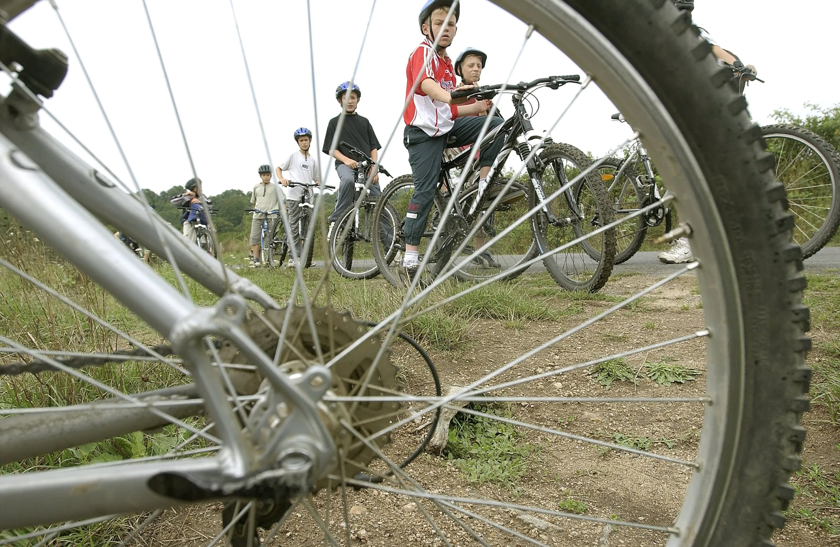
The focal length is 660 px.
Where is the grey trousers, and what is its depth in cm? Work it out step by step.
Pixel: (433, 161)
Edge pixels: (403, 232), (474, 116)
Apparent size = √((474 − 403)² + (232 − 116)²) = 136 px
Actual size ≈ 62.9 cm
Depth = focal length × actual size / apparent size = 660 × 62.9 / 136 = 305.2 cm
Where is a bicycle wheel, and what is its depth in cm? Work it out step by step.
Pixel: (575, 221)
Edge pixels: (561, 145), (588, 291)
Apparent size = √((588 − 561)² + (291 − 145)²) = 148 px
Actual size ≈ 64.0 cm
Depth = focal length × actual size / apparent size = 660 × 64.0 / 148 = 285.4 cm
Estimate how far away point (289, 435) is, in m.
1.053
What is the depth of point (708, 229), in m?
1.153
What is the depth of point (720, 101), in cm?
113.2
